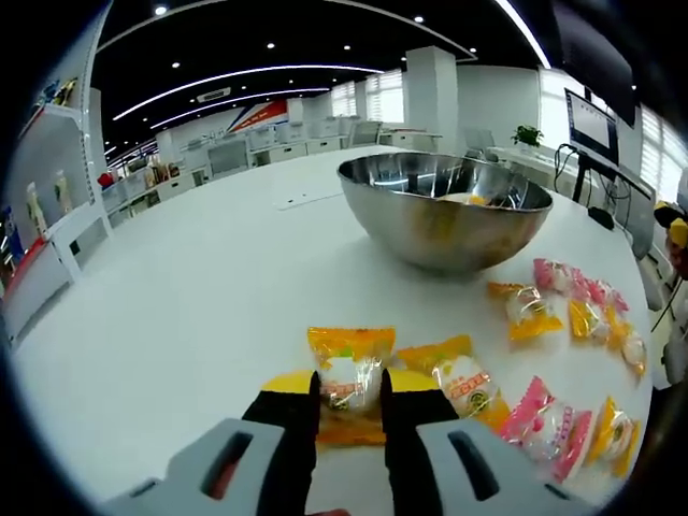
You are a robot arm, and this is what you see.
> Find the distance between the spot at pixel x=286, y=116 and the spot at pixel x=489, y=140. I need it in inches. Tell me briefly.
Around 251.0 in.
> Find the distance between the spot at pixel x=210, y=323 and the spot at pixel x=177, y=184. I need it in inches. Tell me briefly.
Around 85.0 in.
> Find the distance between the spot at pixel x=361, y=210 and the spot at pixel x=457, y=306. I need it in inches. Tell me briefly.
Around 4.2 in.
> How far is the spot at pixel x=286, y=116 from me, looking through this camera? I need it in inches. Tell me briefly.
238.8 in.
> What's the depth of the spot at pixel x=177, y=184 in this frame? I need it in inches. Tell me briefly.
Somewhere near 60.9 in.
